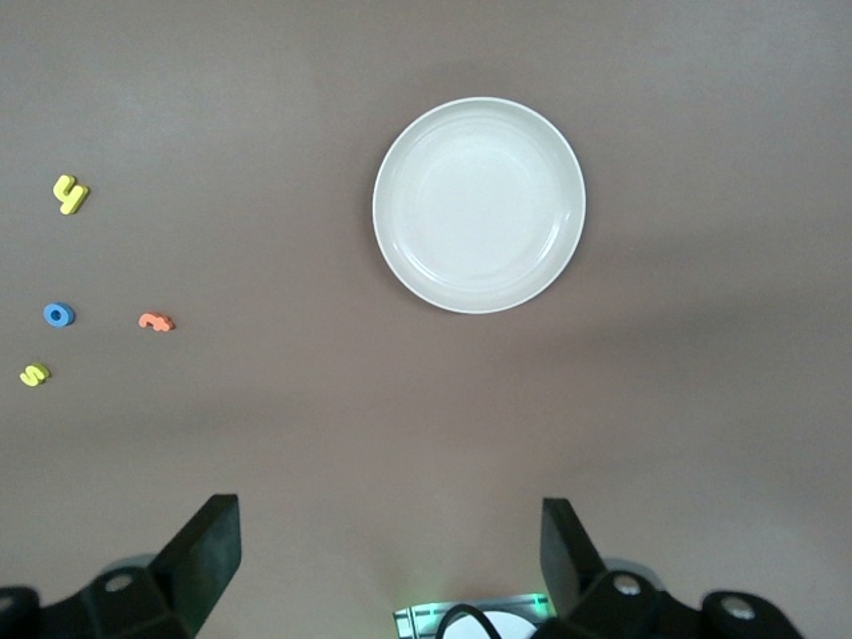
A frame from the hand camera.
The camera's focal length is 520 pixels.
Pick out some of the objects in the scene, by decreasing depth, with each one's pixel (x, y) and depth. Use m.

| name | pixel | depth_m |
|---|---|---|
| blue letter o | [57, 314] | 0.533 |
| white plate | [479, 203] | 0.497 |

